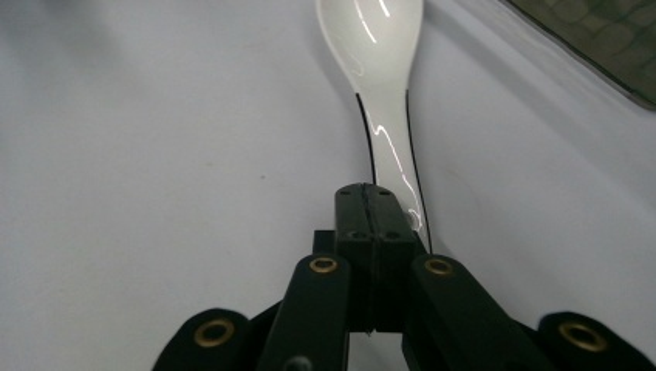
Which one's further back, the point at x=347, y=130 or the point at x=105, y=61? Of the point at x=347, y=130 and the point at x=105, y=61, the one with the larger depth is the point at x=105, y=61.
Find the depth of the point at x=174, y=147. Judging by eye, the point at x=174, y=147 is 0.135 metres from the camera.
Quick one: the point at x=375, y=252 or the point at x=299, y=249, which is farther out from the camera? Of the two, the point at x=299, y=249 and the point at x=375, y=252, the farther is the point at x=299, y=249.
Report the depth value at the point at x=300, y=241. The distance from the camera to the point at x=300, y=241 is 0.117 metres.
